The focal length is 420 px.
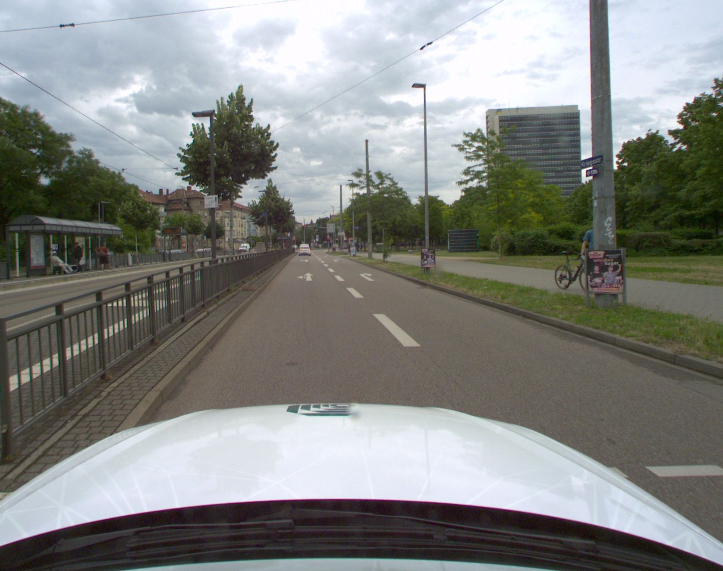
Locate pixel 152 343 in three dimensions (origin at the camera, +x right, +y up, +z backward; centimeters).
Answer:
(-285, -77, -549)

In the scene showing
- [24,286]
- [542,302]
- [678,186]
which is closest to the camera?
[542,302]

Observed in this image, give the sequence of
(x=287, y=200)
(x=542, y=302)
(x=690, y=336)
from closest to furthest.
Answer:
(x=690, y=336) → (x=542, y=302) → (x=287, y=200)

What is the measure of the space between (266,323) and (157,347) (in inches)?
104

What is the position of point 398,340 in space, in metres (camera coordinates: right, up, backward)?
(0.54, -0.83, -6.70)

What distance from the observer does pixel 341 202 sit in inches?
2728

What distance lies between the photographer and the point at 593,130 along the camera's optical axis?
9.01 meters

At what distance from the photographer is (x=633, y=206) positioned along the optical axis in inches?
2103

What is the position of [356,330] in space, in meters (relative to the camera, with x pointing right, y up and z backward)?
(-0.13, -0.76, -7.44)

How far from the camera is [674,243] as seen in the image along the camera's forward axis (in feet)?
92.9

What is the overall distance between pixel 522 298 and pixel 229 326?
7.10m

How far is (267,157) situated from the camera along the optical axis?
1334 centimetres

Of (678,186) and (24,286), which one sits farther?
(678,186)

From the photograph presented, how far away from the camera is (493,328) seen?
25.5ft

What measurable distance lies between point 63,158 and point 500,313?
133ft

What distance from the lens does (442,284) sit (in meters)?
15.1

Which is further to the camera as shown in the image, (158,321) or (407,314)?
(407,314)

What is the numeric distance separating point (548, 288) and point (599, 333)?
5434 millimetres

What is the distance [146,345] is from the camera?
5361 millimetres

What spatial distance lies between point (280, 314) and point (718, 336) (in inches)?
277

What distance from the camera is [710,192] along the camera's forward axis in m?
34.4

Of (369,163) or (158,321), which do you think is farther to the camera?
(369,163)

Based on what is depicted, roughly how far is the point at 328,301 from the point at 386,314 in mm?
2345
